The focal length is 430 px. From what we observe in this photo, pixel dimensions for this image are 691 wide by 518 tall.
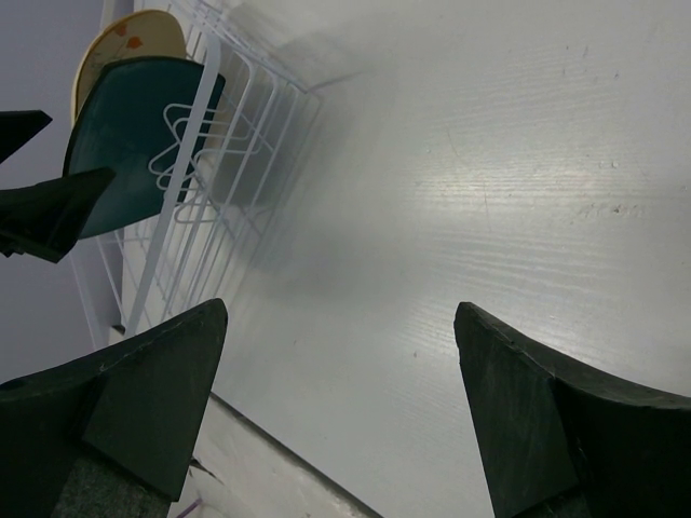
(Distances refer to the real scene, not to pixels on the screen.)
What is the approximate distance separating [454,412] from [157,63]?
0.365 metres

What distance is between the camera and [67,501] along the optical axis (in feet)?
0.237

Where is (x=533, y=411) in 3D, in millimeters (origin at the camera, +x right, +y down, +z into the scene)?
(35, 30, 82)

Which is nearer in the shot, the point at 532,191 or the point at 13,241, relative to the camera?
the point at 532,191

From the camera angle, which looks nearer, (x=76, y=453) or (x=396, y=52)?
(x=76, y=453)

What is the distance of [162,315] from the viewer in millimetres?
633

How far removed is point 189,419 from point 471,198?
0.717ft

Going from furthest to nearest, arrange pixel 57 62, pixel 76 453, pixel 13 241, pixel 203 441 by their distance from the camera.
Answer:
1. pixel 57 62
2. pixel 203 441
3. pixel 13 241
4. pixel 76 453

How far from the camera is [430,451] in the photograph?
301mm

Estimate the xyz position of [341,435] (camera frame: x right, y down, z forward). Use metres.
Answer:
(-0.011, 0.155, 0.367)

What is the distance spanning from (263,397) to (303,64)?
1.127 ft

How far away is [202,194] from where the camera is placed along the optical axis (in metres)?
0.550

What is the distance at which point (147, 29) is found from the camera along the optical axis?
0.444 meters

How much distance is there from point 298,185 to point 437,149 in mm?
160

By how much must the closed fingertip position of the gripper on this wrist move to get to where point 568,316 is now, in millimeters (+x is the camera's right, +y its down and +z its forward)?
(125, 15, 85)

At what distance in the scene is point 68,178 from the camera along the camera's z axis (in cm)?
31.2

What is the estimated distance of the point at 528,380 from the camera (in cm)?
8.4

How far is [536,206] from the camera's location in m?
0.248

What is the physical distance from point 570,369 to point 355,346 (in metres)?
0.277

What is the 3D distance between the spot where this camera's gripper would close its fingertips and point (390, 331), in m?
0.185

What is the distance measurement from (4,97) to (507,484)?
3.069ft

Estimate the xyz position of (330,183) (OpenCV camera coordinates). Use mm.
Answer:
(-21, -65, 376)

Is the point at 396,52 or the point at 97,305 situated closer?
the point at 396,52

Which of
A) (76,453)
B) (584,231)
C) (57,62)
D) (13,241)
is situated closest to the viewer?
(76,453)

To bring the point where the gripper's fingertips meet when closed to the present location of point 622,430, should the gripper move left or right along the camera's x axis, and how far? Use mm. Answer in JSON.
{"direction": "right", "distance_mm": 40}

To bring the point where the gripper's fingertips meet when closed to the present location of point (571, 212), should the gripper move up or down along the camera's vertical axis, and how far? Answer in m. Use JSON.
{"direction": "up", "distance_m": 0.043}

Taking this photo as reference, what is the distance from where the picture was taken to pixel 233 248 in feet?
1.635
